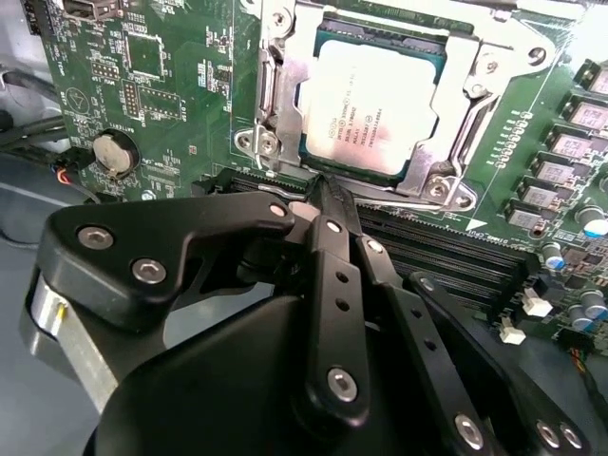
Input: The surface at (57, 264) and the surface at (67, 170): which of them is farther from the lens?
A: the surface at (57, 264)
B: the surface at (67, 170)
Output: B
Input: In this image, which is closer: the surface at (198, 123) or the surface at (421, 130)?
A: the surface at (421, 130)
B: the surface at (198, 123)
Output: A
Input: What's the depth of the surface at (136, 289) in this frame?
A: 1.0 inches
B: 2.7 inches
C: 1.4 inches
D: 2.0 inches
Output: B
